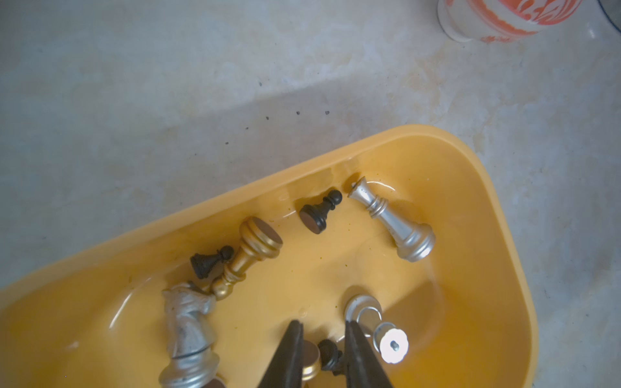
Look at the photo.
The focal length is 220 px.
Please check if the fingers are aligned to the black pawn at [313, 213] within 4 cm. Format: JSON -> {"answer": true}
